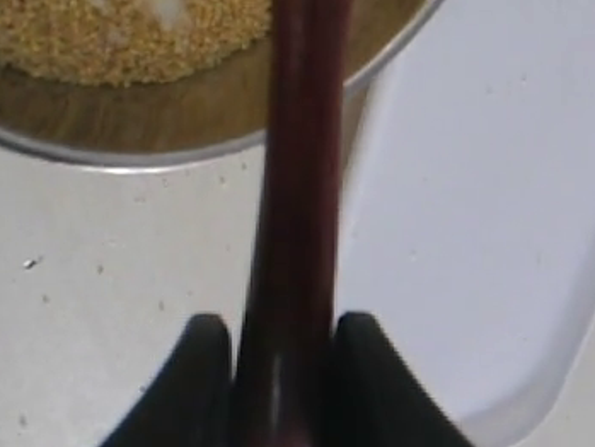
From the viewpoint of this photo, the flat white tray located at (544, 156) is 349 millimeters away.
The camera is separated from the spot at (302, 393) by 108 millimeters.
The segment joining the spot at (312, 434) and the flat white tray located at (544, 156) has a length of 266 millimeters.
